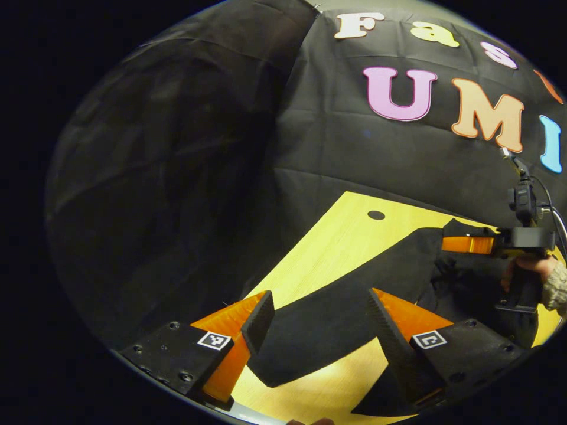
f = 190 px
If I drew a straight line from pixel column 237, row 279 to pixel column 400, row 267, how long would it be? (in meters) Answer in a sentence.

The actual distance between pixel column 237, row 279 and pixel column 400, row 267 is close to 0.663 m.

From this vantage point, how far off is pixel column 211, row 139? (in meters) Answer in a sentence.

The camera's distance to pixel column 211, row 139 comes out to 0.474 m.

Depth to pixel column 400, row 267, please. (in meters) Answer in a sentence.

From where the picture was taken, pixel column 400, row 267 is about 0.278 m away.

